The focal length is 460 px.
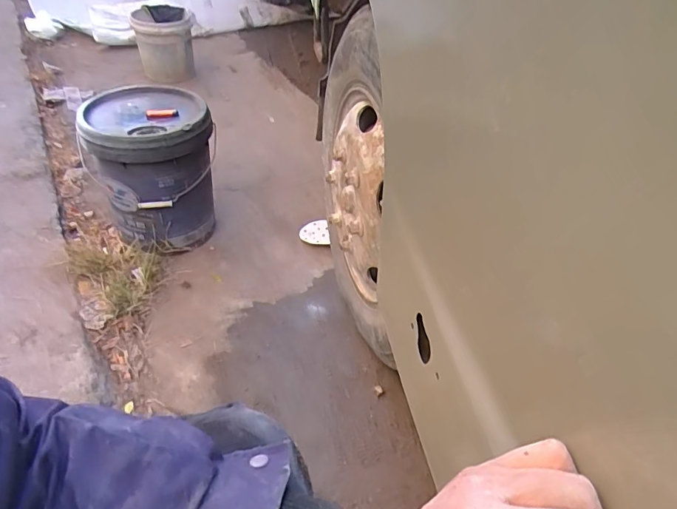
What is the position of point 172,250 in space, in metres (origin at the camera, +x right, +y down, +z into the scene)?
(-0.470, -0.012, 1.308)

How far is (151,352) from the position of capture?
106.9 cm

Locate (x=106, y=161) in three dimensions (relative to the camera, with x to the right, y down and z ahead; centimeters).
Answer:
(-56.2, -22.4, 111.5)

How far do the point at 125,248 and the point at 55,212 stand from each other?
1.001 feet

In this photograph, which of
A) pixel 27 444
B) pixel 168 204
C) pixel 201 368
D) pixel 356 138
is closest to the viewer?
pixel 27 444

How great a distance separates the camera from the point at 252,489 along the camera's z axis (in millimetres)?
297

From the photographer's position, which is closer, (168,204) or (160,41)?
(168,204)

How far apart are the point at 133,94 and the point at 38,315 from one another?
632 mm

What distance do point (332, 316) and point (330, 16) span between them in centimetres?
75.2

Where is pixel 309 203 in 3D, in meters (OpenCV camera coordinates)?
(-0.093, -0.161, 1.470)

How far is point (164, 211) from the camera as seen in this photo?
4.019 feet

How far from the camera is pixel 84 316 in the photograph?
1.090 metres

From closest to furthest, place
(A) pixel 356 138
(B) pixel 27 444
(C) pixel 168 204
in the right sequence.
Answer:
(B) pixel 27 444 < (A) pixel 356 138 < (C) pixel 168 204

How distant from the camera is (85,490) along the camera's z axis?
27.8 centimetres

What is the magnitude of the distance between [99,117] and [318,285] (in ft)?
2.292

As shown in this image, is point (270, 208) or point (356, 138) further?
point (270, 208)

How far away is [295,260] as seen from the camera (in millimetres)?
1305

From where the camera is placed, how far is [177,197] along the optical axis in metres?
1.202

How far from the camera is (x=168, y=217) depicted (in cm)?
124.0

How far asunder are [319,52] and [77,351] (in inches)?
40.48

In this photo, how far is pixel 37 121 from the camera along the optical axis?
1.866m

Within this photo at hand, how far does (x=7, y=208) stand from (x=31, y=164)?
22.6cm

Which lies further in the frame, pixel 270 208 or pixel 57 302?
pixel 270 208
